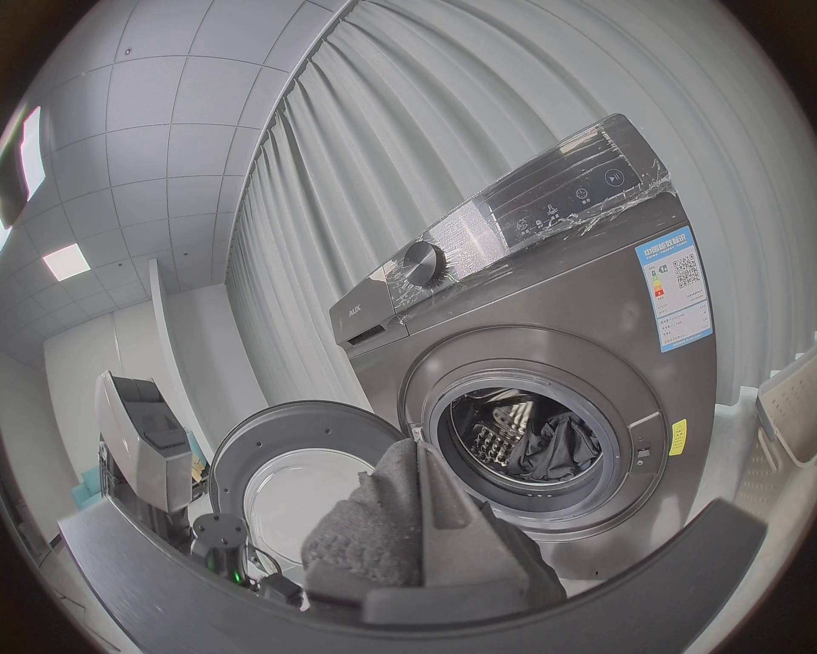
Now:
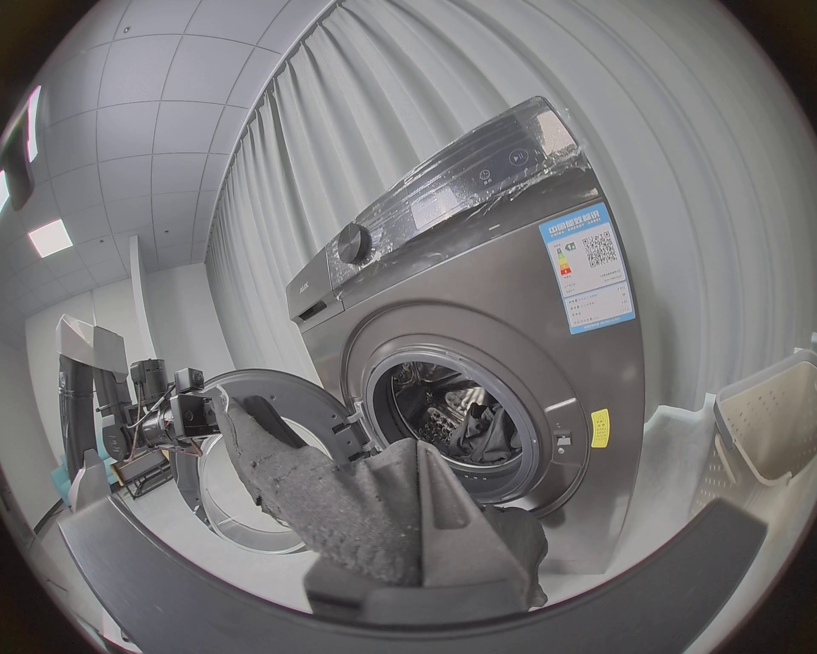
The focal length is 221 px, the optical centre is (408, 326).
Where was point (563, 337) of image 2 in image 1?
[653, 355]
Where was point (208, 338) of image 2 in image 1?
[232, 357]
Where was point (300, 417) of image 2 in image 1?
[358, 449]
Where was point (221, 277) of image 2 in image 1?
[244, 298]
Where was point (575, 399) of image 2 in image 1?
[658, 412]
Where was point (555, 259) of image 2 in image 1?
[650, 282]
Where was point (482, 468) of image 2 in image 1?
[546, 486]
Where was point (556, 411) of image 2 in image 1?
[640, 426]
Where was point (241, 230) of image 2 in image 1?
[262, 250]
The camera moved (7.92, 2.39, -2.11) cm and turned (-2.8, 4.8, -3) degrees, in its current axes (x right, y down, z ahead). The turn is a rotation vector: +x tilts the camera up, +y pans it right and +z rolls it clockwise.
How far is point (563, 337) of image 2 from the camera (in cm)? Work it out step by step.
Match in image 1: (653, 355)
Lens distortion: too large to triangulate
Depth ≈ 19.4 cm
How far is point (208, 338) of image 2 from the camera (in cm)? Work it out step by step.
Match in image 1: (232, 357)
Lens distortion: too large to triangulate
Depth ≈ 280.2 cm
